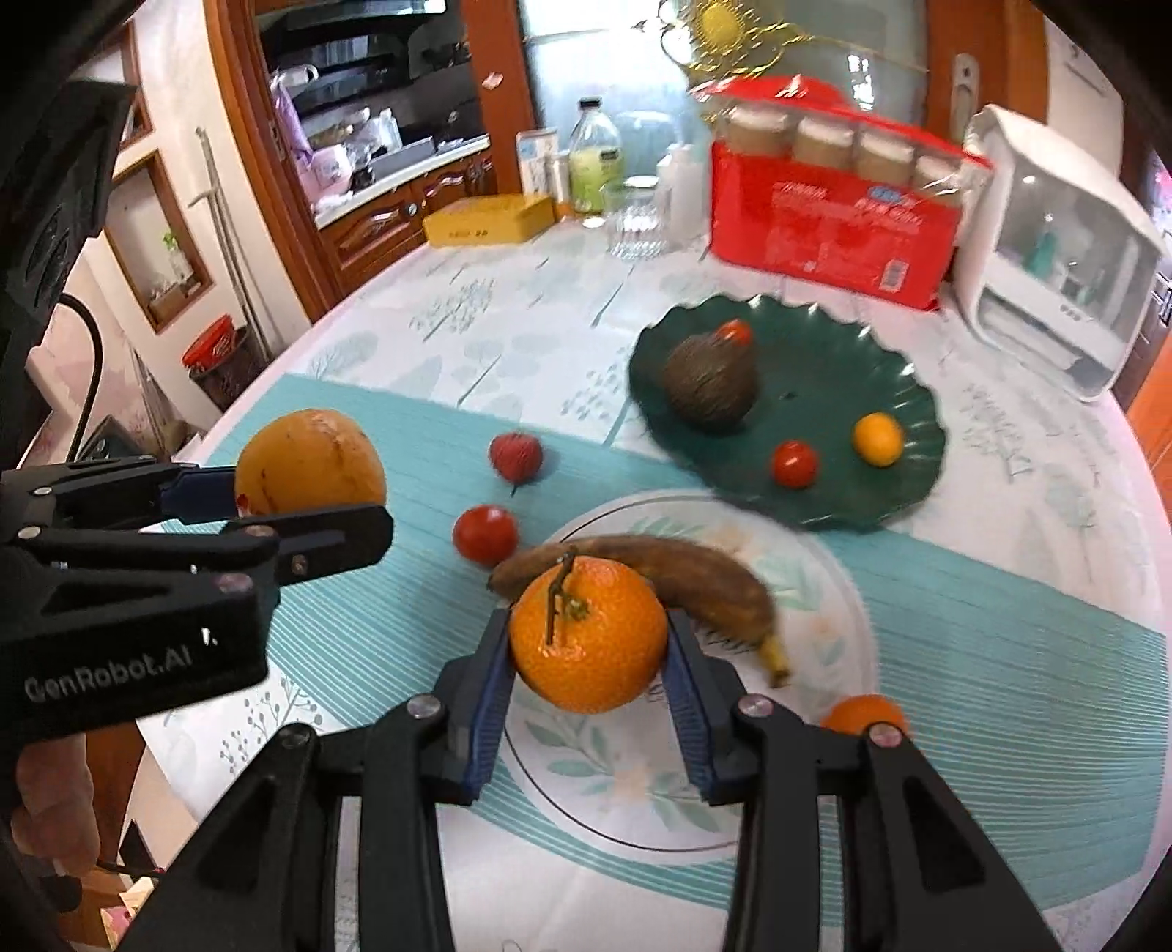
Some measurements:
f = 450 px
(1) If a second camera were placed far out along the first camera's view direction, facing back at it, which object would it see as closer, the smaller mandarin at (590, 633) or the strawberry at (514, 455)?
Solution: The strawberry
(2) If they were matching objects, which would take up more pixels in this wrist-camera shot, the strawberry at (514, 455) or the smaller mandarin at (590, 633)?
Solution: The smaller mandarin
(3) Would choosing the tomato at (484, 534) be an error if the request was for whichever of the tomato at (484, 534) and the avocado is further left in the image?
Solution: No
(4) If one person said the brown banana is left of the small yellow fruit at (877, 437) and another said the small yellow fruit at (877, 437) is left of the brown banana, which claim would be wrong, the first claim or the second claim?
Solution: The second claim
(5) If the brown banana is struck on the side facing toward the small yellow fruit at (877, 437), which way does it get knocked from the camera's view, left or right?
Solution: Left
